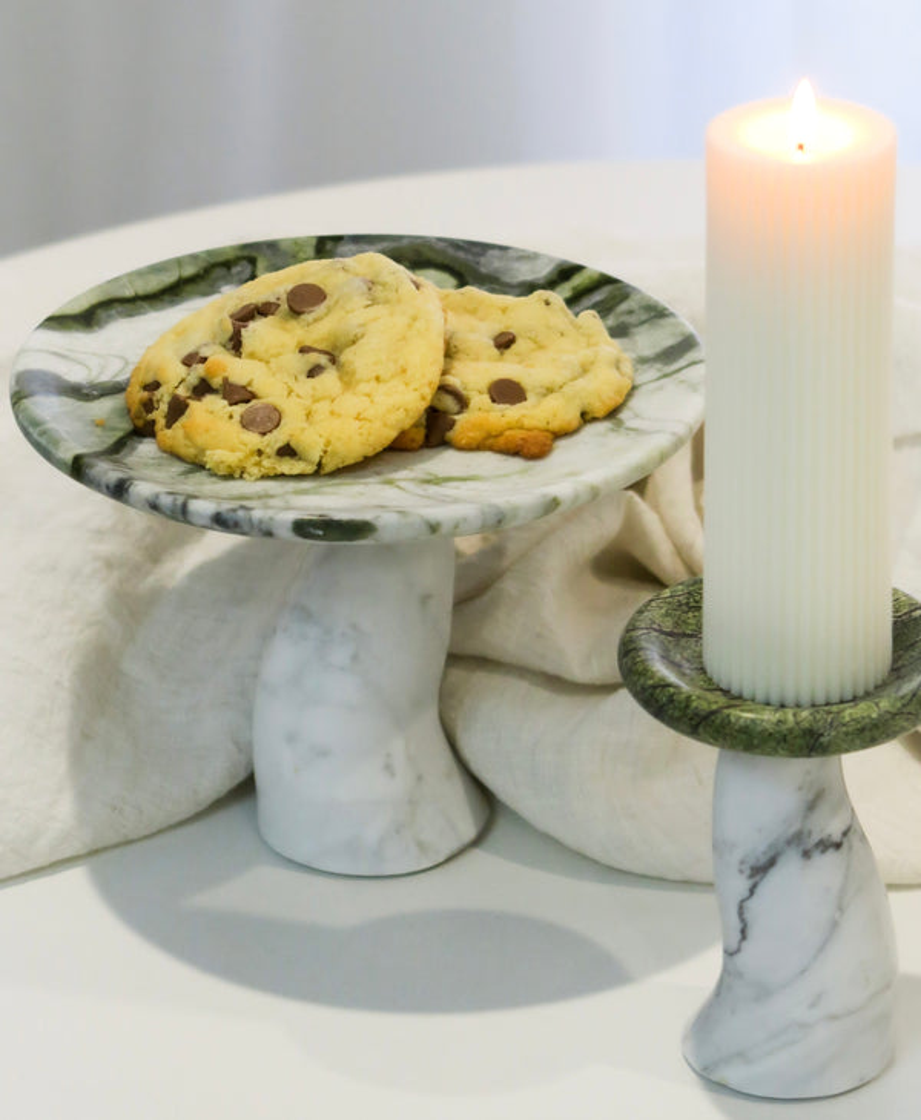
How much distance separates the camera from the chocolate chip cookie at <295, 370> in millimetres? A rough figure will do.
813
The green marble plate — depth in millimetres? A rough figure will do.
781
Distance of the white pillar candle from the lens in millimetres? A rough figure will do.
643
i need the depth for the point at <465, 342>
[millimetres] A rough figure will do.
835
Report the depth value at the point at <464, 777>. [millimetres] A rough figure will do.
867
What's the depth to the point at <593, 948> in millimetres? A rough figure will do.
797
